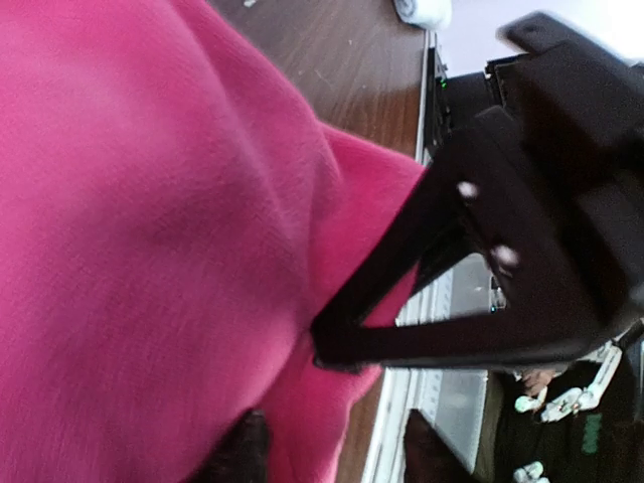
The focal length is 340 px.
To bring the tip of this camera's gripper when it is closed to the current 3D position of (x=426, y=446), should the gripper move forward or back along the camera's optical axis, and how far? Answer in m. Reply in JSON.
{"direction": "back", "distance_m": 0.023}

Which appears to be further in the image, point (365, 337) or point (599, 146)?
point (365, 337)

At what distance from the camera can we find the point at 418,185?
3.60 inches

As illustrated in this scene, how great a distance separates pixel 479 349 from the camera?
66mm

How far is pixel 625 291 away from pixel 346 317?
0.073 meters

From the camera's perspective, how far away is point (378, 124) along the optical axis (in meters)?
0.215

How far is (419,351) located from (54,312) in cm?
7.7

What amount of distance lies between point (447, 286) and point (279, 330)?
0.272 m

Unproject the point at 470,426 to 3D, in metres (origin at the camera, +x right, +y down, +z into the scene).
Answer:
(0.237, 0.295, 0.489)

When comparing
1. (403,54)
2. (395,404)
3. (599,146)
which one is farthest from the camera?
(403,54)

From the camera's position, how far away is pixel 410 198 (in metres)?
0.092

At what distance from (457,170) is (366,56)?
171mm

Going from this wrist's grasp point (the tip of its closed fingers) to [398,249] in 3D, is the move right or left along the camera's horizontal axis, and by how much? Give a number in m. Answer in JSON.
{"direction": "right", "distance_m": 0.018}

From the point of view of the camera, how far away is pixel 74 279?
0.049 m

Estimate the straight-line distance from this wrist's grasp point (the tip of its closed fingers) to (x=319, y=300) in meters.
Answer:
0.040

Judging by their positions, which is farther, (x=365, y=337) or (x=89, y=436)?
(x=365, y=337)

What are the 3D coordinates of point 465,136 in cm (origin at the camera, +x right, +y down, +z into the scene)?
(3.6, -3.1, 8.1)

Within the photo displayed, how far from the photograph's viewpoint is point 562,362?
0.198ft

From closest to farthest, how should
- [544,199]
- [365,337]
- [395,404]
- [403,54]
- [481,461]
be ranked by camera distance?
[544,199], [365,337], [395,404], [403,54], [481,461]

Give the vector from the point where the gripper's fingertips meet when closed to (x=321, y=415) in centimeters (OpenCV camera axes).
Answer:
(-0.4, -0.2, 0.5)

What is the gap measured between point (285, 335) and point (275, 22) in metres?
0.131

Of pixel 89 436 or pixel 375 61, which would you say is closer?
pixel 89 436

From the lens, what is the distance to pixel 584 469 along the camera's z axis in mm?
610

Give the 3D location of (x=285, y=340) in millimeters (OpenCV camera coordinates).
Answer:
(-13, 25, 93)

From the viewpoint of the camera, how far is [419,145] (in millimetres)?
293

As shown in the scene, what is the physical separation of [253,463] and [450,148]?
0.098 m

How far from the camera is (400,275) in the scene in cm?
9.8
